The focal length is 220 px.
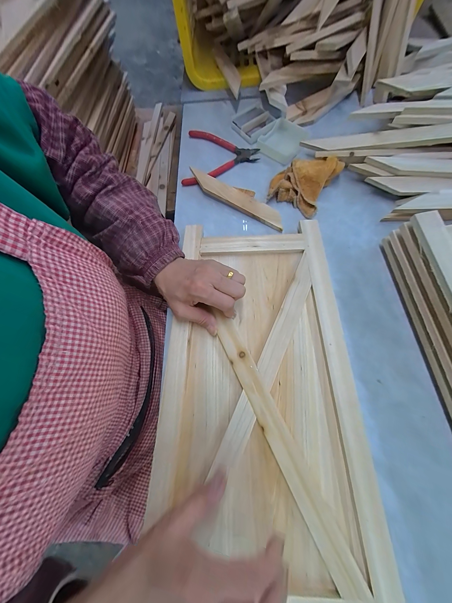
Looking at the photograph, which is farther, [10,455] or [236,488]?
[236,488]

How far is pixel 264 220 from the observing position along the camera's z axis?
35.5cm

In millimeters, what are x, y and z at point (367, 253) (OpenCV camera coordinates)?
(219, -74, 334)

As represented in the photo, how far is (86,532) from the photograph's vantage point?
0.289 meters

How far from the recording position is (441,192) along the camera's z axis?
0.328m

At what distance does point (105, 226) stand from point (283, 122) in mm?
395

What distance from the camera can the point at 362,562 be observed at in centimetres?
21.3

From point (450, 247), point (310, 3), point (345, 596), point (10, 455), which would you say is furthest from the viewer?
point (310, 3)

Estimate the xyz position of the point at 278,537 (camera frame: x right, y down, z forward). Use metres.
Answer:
(0.045, 0.205, 0.189)

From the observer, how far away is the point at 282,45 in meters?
0.398

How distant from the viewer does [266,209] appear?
0.357 m

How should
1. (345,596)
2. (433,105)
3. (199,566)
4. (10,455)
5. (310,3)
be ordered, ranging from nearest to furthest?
(10,455)
(199,566)
(345,596)
(433,105)
(310,3)

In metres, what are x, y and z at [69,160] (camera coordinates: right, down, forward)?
(-0.170, -0.153, 0.236)

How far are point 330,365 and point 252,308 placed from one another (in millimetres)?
122

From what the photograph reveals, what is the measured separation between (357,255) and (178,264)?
0.269 m

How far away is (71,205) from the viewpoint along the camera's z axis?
25.1 centimetres

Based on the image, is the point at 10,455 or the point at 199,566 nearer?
the point at 10,455

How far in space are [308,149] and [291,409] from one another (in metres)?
0.431

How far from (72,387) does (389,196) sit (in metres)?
0.491

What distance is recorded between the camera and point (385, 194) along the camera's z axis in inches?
14.09

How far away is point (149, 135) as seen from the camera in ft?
2.538

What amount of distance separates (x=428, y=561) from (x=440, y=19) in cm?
108.1

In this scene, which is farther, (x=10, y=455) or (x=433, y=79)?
(x=433, y=79)
